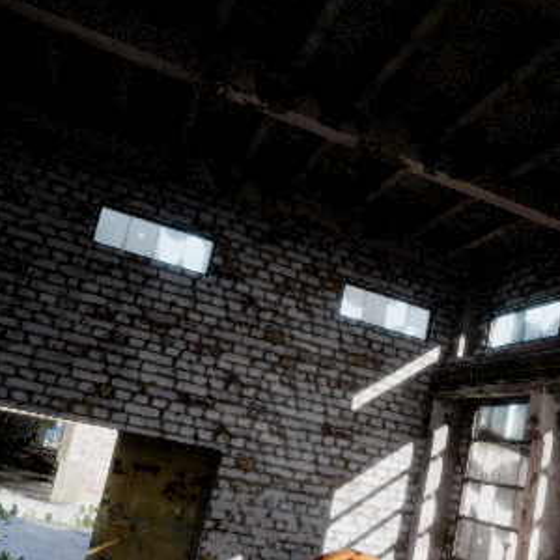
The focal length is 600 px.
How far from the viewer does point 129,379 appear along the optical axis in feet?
46.2

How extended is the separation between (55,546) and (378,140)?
668 inches

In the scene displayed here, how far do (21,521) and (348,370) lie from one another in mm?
15262

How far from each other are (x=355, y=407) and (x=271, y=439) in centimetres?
245

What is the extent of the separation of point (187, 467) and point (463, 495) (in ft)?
23.7

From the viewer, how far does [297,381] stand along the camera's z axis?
598 inches

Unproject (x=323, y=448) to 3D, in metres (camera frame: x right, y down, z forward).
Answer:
(1.16, 4.44, 14.98)

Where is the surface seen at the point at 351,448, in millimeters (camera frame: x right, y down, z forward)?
(1920, 4510, 15192)

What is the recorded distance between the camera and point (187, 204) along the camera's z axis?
15.5 metres

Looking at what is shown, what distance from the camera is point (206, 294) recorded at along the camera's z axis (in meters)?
15.1

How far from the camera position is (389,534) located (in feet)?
49.0

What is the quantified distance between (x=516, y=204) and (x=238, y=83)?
6.12m

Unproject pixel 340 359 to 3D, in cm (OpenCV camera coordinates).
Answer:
(165, 218, 1567)

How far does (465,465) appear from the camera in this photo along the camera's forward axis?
15088 mm

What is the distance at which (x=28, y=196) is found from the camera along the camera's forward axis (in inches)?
568

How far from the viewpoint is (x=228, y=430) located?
1442cm

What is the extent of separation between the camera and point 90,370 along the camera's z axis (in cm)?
1388

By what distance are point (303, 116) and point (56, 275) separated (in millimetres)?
6777
